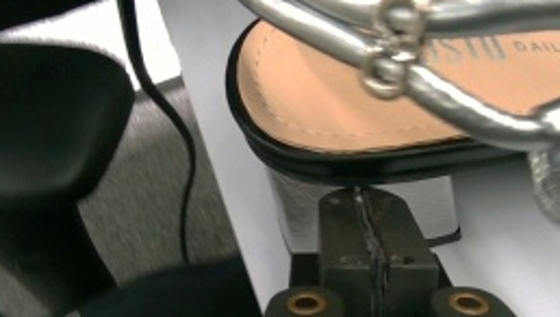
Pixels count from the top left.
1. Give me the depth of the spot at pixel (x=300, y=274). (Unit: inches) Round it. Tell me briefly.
3 in, roughly.
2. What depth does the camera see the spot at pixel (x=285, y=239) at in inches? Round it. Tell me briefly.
It's roughly 5 in from the lens.
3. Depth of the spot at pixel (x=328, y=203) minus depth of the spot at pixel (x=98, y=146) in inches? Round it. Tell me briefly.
Looks like -5 in.
